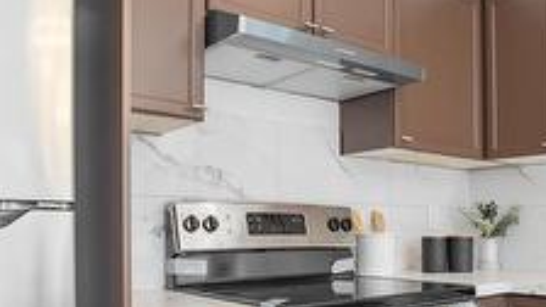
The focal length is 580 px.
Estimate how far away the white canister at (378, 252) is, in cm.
232.2
